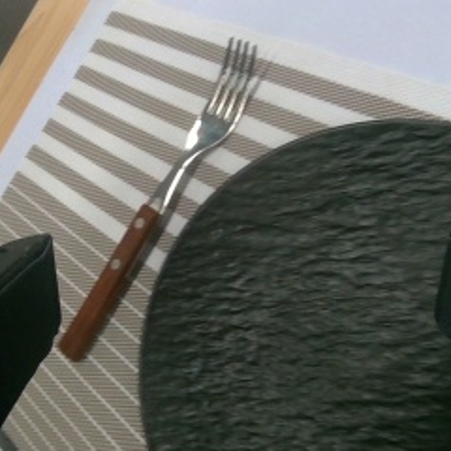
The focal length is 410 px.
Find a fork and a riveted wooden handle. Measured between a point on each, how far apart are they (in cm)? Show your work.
Fork: at (220, 117), depth ≈ 23.6 cm
Riveted wooden handle: at (87, 324), depth ≈ 23.0 cm
Offset in the image plane ≈ 14.0 cm
Depth offset = 23.6 - 23.0 = 0.6 cm
Straight-line distance = sqrt(offset in the image plane^2 + depth offset^2) = sqrt(14.0^2 + 0.6^2) = 14.0 cm
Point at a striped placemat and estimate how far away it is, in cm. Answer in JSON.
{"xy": [104, 153], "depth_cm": 26.7}
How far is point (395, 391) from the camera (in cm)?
16.2
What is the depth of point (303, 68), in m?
0.223
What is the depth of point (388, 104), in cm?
19.9
